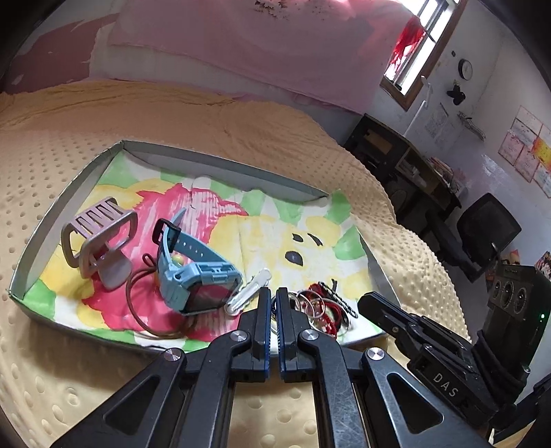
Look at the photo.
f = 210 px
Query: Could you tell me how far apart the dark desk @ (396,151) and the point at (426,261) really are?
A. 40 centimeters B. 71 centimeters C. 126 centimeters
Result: B
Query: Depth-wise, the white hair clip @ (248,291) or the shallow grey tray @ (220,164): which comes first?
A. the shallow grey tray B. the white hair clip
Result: B
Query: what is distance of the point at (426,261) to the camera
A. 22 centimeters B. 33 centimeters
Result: B
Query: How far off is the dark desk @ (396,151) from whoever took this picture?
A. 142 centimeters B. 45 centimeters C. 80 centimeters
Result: C
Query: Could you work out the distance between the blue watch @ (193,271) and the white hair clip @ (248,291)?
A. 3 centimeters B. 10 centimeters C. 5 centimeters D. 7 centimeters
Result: D
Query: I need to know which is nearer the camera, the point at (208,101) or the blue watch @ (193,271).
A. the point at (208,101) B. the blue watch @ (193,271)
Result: B
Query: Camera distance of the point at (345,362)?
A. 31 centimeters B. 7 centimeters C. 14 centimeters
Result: B
